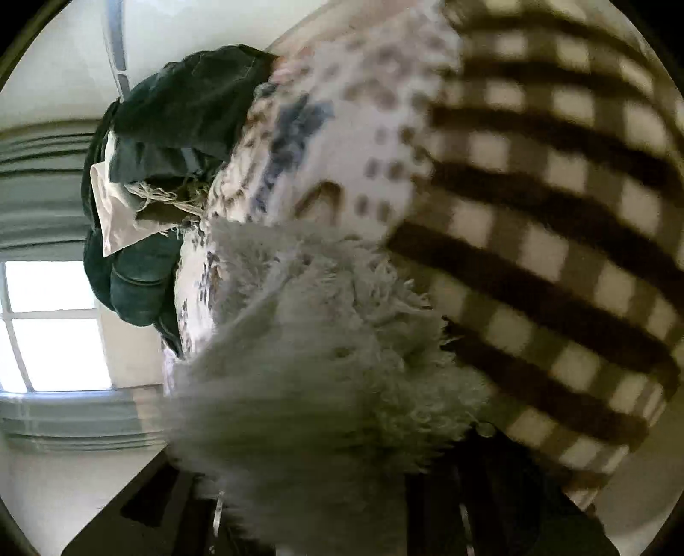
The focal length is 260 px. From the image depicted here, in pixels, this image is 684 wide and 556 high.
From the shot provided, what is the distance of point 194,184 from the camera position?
534mm

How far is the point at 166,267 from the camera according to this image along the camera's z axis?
68.6cm

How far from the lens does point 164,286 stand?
0.72 metres

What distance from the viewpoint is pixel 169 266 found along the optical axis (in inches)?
27.28

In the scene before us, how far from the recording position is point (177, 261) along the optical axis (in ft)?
2.32

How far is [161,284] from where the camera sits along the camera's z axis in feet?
2.33
